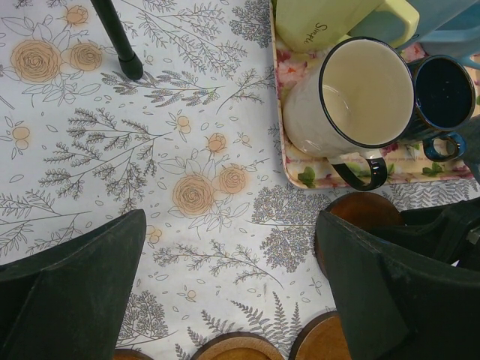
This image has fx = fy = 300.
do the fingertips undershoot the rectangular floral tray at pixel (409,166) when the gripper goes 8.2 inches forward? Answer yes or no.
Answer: No
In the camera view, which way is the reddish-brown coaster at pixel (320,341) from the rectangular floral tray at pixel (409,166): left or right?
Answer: left
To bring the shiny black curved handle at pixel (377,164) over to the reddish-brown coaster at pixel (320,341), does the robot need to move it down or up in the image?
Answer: down
